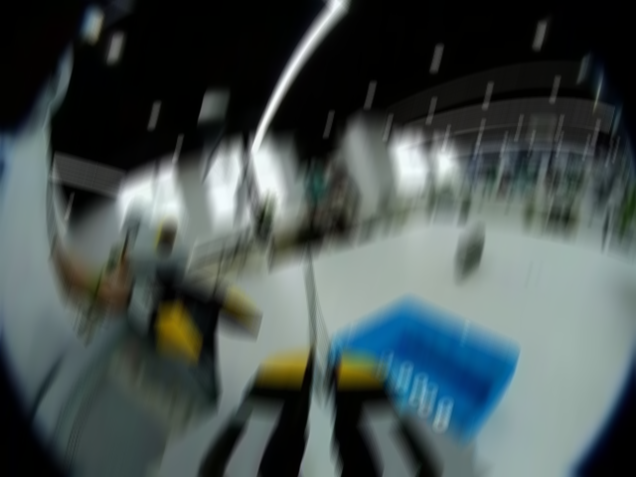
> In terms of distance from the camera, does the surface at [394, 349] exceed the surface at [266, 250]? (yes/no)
no
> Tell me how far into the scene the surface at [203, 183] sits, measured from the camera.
3724 mm
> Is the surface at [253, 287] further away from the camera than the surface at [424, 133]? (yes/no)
no
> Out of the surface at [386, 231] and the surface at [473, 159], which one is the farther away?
the surface at [473, 159]
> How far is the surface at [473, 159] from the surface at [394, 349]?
7268 mm
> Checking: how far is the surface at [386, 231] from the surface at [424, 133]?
5862 mm
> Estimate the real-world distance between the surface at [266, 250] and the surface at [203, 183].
4095 mm
